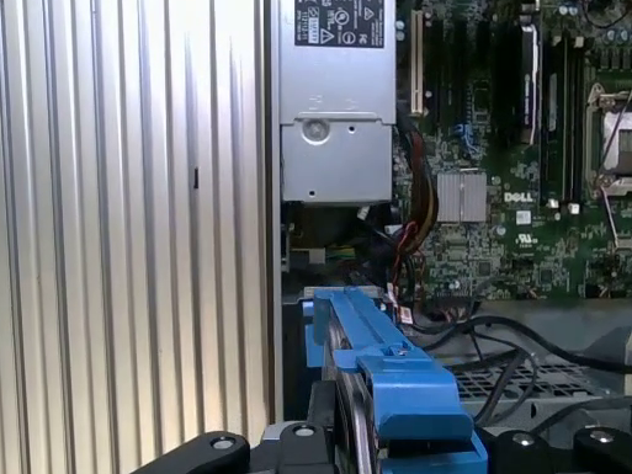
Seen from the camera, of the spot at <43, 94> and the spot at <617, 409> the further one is the spot at <43, 94>.
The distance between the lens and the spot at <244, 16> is 18 inches.
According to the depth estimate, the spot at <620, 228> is 17 inches from the camera.
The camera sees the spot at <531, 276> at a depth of 17 inches.
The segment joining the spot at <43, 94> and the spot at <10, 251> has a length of 6 inches.
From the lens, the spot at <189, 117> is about 18 inches away.
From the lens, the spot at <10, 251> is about 18 inches away.
